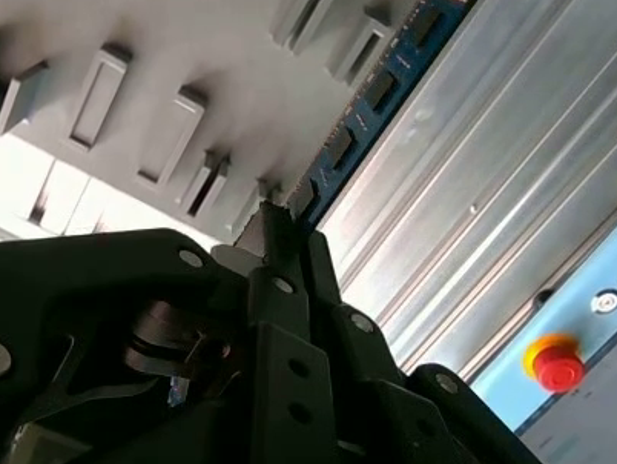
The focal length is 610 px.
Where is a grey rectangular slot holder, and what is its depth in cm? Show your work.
Position in the image: (102, 82)
Edge pixels: (75, 143), (118, 48)
Apparent span = √((118 − 75)² + (143 − 48)²) = 104 px
Actual span ≈ 5.8 cm
Depth = focal length × actual span ÷ apparent span = 610 × 5.8 ÷ 104 = 34.0 cm
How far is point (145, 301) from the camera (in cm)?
10.9
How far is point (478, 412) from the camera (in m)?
0.12
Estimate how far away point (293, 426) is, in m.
0.08
